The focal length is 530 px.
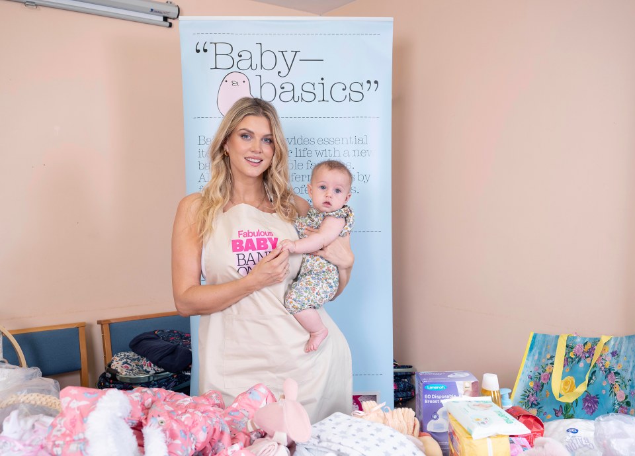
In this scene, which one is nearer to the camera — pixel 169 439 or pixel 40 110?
pixel 169 439

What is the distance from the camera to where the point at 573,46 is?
2330mm

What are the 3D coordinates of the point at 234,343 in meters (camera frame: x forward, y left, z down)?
(1.79, 0.28, 0.39)

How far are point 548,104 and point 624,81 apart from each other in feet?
1.12

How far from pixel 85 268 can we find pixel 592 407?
9.09 ft

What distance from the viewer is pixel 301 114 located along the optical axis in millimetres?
2633

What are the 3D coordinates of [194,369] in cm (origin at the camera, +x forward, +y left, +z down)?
(228, 53, 61)

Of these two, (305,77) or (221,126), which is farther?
(305,77)

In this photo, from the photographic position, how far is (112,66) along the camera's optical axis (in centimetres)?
325

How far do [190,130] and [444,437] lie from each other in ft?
6.26

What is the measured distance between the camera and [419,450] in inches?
41.7

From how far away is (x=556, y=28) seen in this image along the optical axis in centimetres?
240

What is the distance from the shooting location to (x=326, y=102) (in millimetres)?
2631

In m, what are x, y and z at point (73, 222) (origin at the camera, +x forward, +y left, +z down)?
(3.17, 1.46, -0.03)

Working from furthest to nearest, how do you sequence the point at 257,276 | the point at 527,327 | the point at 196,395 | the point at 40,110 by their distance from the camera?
the point at 40,110
the point at 527,327
the point at 196,395
the point at 257,276

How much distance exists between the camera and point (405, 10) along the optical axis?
328 centimetres

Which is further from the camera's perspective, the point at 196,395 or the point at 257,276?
the point at 196,395

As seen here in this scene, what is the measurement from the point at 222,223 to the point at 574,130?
160 cm

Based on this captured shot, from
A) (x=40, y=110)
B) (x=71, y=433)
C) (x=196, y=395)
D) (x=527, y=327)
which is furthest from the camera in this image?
(x=40, y=110)

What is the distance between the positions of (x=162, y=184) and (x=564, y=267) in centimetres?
243

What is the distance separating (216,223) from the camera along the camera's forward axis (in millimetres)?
1827

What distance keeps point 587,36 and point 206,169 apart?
5.96ft

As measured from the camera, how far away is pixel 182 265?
1.77 m
